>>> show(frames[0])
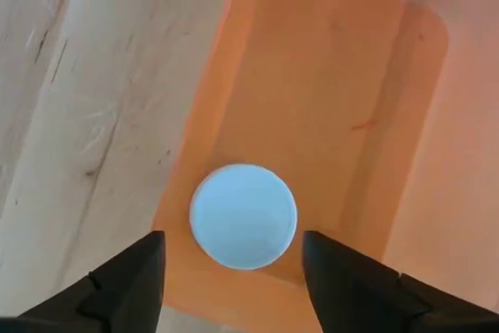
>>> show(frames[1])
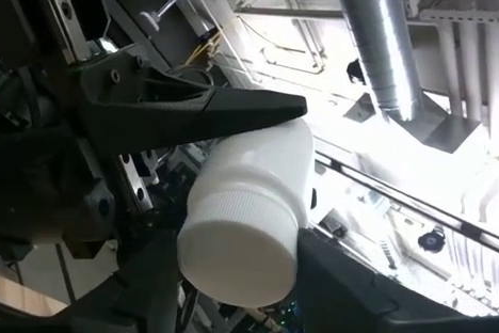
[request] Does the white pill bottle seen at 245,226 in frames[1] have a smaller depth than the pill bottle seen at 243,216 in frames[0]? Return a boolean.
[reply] True
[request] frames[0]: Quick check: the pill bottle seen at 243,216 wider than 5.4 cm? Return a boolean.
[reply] False
